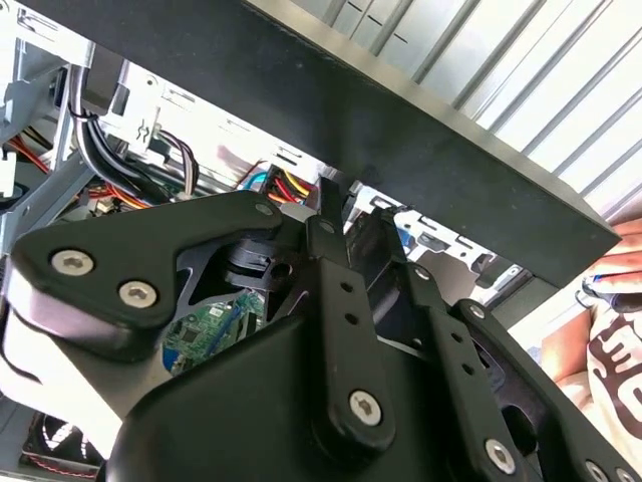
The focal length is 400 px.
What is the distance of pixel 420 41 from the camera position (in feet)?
0.94

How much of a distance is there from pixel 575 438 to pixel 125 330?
9.2 centimetres

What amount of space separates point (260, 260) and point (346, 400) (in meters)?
0.06

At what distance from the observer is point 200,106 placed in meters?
0.14

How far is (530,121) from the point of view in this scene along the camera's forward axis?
1.062ft

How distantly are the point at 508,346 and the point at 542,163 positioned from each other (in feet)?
0.97

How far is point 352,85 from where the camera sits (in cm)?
13.7

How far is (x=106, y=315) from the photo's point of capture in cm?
6.3

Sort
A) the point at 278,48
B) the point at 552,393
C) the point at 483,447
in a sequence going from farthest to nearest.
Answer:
the point at 278,48
the point at 552,393
the point at 483,447

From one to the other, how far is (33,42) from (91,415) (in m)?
0.13

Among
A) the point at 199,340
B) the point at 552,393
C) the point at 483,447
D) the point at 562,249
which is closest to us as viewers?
the point at 483,447

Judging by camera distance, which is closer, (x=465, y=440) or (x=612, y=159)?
(x=465, y=440)

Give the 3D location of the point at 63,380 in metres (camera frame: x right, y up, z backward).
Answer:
(-0.044, -0.024, -0.067)

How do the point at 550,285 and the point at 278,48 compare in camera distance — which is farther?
the point at 550,285

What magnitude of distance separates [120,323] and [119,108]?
23.7 centimetres

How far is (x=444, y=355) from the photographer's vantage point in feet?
0.28

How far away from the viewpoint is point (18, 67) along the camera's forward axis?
5.77 inches

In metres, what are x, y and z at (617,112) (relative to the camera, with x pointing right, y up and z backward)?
(0.244, 0.103, -0.321)

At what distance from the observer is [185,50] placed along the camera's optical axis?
129 millimetres

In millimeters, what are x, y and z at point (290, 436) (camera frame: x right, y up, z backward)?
(-5, -31, -62)

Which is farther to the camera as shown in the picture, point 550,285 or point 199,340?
point 199,340

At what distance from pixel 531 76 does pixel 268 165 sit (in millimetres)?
220

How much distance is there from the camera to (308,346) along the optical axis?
0.08m
